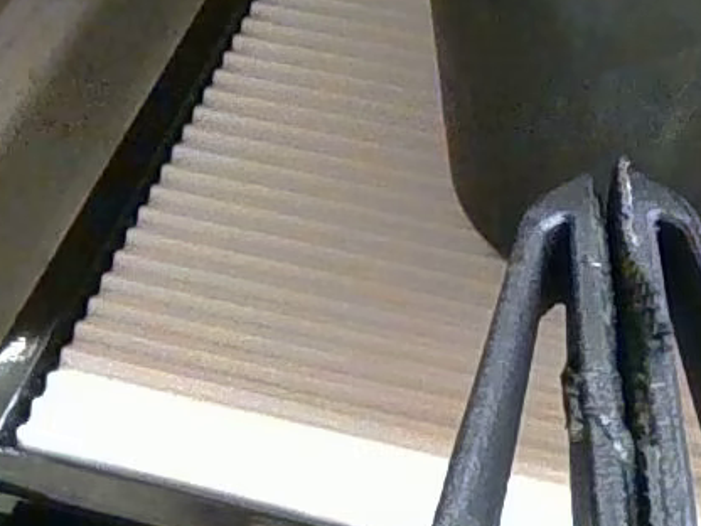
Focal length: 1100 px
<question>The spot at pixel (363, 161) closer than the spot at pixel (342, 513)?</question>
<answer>No.</answer>
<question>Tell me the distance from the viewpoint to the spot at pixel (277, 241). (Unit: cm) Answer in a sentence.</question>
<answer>The spot at pixel (277, 241) has a depth from the camera of 20.2 cm.</answer>
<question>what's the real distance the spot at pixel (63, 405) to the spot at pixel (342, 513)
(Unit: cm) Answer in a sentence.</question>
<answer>A straight line from the spot at pixel (63, 405) to the spot at pixel (342, 513) would be 4.9 cm long.</answer>
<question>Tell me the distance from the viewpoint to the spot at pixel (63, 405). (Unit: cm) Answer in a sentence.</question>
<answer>Measured from the camera, the spot at pixel (63, 405) is 18.6 cm away.</answer>
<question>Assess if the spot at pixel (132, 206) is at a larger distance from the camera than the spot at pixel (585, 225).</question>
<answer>Yes.</answer>
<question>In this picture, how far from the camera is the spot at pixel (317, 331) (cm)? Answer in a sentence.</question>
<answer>The camera sees the spot at pixel (317, 331) at a depth of 19.1 cm.</answer>
